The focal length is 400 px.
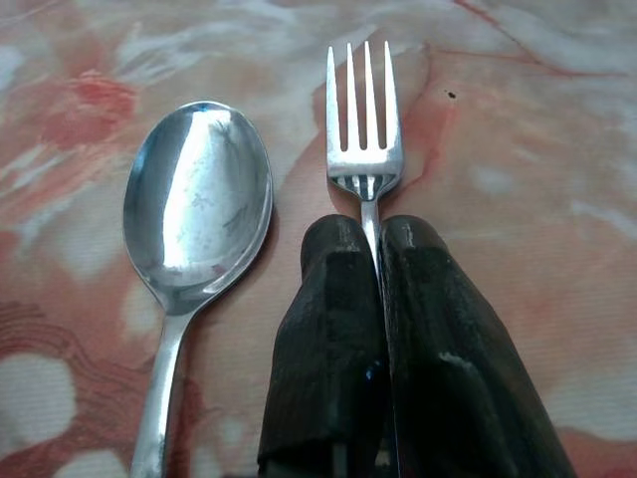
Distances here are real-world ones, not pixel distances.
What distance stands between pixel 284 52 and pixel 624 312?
148mm

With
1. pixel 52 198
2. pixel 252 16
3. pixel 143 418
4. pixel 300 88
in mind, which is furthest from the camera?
pixel 252 16

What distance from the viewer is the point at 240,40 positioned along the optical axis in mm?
173

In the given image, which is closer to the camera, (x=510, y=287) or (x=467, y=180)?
(x=510, y=287)

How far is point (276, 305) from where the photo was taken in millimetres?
102

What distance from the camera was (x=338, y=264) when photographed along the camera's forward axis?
0.085m

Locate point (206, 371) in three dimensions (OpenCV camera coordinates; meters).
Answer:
(-0.026, 0.032, 0.093)

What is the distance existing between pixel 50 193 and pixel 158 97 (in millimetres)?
54

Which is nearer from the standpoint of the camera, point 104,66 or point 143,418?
point 143,418

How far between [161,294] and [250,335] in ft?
0.082

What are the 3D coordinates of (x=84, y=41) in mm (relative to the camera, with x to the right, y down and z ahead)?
(-104, -87, 178)

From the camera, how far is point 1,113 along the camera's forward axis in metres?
0.152

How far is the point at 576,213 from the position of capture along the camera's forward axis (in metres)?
0.118

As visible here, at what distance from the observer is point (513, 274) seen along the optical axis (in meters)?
0.107

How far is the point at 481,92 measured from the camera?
15.0 cm

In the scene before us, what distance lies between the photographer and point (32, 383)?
94 millimetres

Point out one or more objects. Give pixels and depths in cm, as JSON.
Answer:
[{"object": "fork", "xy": [365, 164], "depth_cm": 12.8}, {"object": "spoon", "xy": [194, 219], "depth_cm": 10.6}]

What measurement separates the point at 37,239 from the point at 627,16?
0.250 metres
